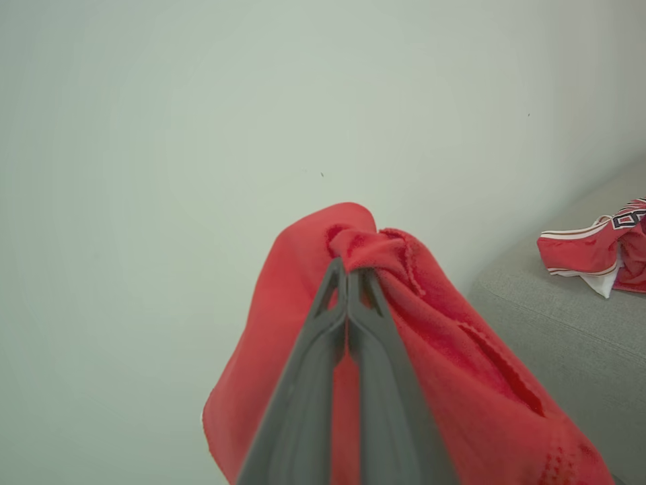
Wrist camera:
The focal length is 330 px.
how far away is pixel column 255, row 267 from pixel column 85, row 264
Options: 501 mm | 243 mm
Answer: 243 mm
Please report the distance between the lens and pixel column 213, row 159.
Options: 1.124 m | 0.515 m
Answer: 0.515 m
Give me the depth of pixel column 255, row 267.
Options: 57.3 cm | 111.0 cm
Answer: 57.3 cm
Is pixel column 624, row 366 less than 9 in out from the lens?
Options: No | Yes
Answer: No
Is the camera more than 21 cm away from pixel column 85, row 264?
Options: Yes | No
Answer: Yes
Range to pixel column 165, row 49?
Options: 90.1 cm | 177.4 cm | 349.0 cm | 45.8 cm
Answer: 45.8 cm
